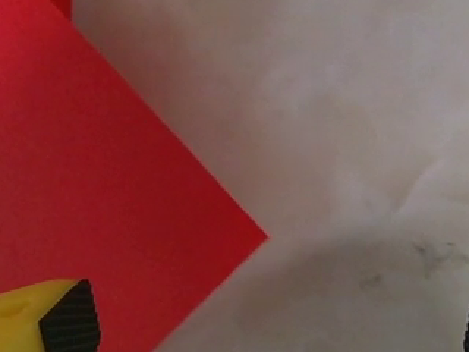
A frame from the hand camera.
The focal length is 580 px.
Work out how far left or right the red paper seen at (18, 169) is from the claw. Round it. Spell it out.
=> left by six centimetres
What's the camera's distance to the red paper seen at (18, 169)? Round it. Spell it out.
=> twelve centimetres
